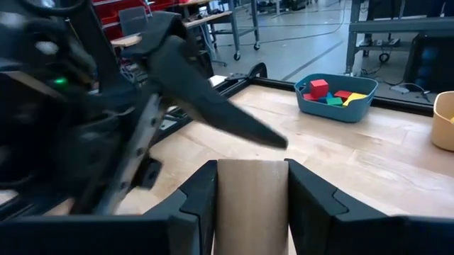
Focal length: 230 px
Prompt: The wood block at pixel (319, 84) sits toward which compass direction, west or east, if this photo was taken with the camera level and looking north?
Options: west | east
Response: east

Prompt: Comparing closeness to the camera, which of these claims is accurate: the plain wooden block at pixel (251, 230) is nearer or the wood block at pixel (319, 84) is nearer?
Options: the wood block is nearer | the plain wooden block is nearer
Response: the plain wooden block is nearer

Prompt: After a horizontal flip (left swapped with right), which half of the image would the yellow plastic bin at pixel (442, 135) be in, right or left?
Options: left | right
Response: left

